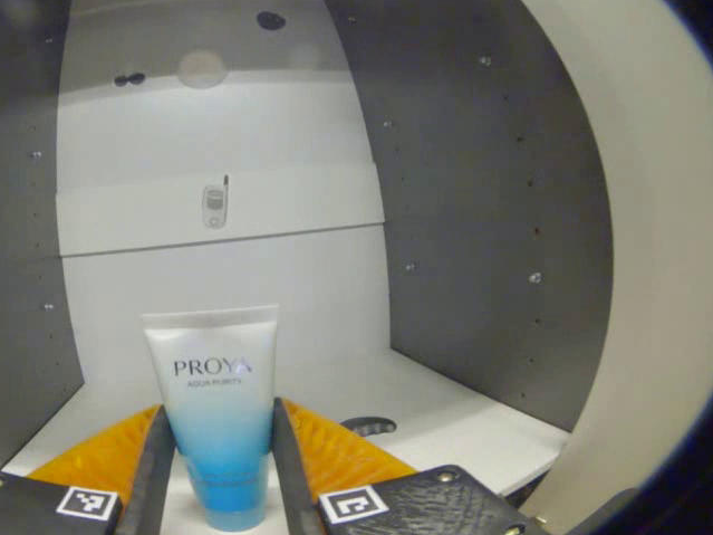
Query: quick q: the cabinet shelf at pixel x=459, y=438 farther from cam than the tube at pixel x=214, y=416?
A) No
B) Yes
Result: B) Yes
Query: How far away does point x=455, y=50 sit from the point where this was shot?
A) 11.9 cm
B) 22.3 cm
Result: B) 22.3 cm
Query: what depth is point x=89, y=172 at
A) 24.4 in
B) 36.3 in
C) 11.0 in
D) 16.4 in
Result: C) 11.0 in
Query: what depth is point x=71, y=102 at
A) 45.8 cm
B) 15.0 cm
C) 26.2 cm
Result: C) 26.2 cm
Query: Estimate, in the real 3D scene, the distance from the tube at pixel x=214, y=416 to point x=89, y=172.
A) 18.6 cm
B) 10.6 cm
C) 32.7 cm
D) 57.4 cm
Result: C) 32.7 cm
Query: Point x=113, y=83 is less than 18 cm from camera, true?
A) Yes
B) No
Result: B) No
